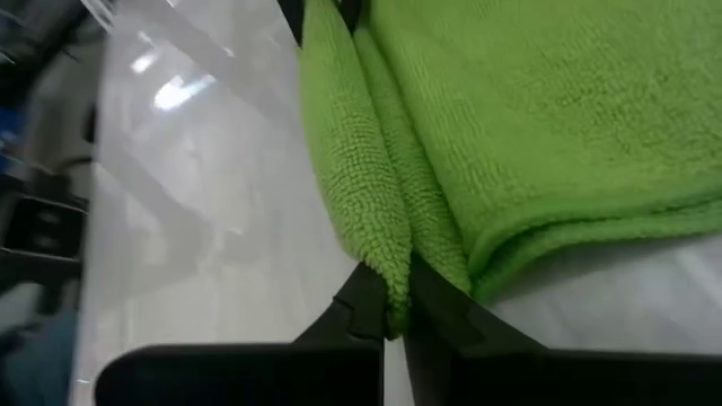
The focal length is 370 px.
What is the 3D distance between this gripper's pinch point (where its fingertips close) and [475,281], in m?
0.026

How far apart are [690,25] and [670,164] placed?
0.048 metres

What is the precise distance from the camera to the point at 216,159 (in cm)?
19.8

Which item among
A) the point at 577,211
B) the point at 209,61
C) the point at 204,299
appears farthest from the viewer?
the point at 209,61

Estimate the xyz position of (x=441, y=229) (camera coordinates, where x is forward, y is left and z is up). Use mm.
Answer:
(116, -26, -8)

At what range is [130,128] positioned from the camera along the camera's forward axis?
0.920 ft

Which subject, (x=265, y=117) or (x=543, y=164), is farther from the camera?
(x=265, y=117)

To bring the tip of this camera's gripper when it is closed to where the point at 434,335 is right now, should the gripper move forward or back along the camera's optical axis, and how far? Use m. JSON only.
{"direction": "back", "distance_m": 0.041}

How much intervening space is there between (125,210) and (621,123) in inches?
10.48

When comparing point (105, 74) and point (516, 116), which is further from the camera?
point (105, 74)

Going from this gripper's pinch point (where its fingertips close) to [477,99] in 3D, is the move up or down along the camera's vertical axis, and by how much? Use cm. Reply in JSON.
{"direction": "up", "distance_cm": 5.7}

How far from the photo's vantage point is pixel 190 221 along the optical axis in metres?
0.191

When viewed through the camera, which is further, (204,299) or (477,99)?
(204,299)

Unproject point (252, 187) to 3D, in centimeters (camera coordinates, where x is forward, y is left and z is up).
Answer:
(17.2, 5.1, 0.8)

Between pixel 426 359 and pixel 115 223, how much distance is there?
239mm

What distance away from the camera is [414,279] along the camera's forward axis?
0.086m

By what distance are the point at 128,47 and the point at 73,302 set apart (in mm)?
253

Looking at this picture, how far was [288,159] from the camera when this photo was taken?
6.47 inches

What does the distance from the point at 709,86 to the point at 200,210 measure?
0.206 meters

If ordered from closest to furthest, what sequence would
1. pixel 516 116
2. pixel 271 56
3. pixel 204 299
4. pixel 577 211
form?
pixel 577 211 < pixel 516 116 < pixel 204 299 < pixel 271 56

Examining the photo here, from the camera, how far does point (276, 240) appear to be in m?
0.151

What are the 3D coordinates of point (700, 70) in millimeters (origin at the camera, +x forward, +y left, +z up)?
(106, -100, 40)

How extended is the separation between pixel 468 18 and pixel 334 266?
4.62 inches

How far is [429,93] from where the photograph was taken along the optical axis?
0.455 feet

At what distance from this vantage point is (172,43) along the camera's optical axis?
293 mm

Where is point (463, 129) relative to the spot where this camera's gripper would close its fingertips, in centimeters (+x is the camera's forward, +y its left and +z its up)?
(1.8, -2.5, 4.5)

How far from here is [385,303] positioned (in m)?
0.074
